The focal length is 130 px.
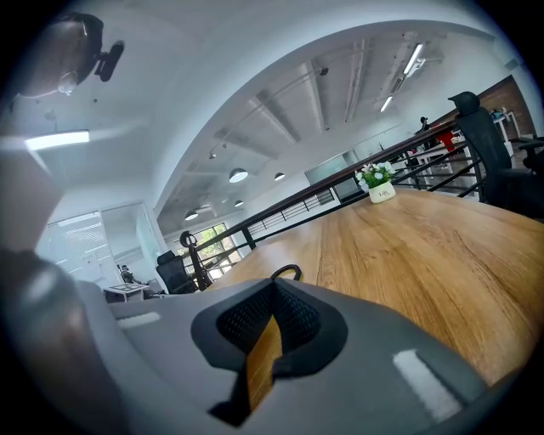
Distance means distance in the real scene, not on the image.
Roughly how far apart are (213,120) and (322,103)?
3128 mm

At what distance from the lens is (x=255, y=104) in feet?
7.274

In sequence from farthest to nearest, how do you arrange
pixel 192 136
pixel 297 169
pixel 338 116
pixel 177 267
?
1. pixel 297 169
2. pixel 338 116
3. pixel 177 267
4. pixel 192 136

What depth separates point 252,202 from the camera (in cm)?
543.9

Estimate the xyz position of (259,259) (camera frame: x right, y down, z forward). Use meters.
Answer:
(-0.065, 0.215, 0.611)

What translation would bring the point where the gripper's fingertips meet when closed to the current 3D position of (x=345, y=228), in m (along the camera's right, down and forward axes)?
(0.293, -0.005, 0.359)

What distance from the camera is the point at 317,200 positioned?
4849mm

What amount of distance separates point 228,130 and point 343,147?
374.1 cm

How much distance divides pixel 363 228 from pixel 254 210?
5.156m

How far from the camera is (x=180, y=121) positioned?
51.30 inches

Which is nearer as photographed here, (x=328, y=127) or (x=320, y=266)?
(x=320, y=266)

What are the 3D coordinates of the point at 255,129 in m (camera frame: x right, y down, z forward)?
(-0.460, -2.276, 2.994)

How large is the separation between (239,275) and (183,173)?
1.874 metres

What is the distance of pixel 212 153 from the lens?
2.732 metres

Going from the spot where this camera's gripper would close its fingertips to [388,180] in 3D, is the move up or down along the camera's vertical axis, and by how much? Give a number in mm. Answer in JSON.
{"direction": "up", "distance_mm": 206}

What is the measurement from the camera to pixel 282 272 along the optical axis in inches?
15.28

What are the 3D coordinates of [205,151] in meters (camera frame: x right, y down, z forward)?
(-1.671, -1.591, 2.768)

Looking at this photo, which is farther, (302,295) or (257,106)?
(257,106)

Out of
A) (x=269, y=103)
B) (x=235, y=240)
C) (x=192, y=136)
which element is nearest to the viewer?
(x=192, y=136)

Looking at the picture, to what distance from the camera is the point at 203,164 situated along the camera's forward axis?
124.49 inches

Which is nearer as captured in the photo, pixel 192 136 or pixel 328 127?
pixel 192 136

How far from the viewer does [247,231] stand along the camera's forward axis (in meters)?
1.273

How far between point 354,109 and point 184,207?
20.693 feet

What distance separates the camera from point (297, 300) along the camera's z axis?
2.94 inches

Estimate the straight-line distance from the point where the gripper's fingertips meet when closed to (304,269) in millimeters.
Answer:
279

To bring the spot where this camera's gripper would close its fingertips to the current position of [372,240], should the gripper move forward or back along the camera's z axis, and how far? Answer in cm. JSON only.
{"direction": "forward", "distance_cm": 19.1}

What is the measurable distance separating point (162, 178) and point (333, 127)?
5.022 meters
